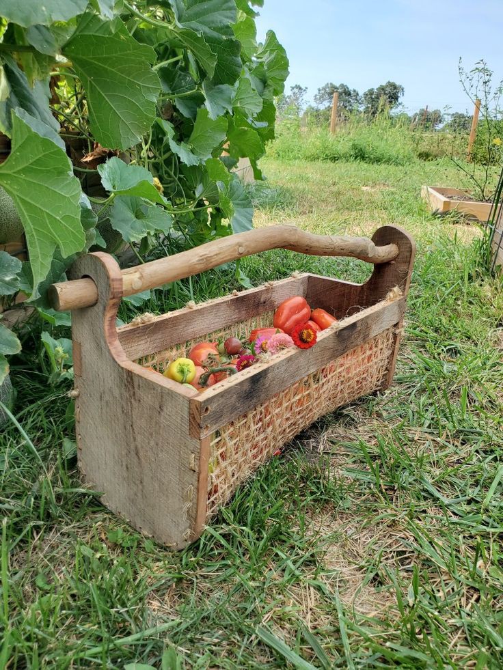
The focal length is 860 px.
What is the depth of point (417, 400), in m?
1.576
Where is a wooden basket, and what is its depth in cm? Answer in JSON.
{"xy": [236, 414], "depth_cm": 113.2}
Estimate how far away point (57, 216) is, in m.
1.037
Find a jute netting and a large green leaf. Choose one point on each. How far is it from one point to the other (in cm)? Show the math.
Jute netting: at (283, 406), depth: about 126.8 cm
Large green leaf: at (115, 80), depth: about 120.5 cm
Difference across the image: about 52.2 cm
Depth difference = 126.8 - 120.5 = 6.3 cm
Total distance = sqrt(difference across the image^2 + depth difference^2) = sqrt(52.2^2 + 6.3^2) = 52.6 cm
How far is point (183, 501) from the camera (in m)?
1.115
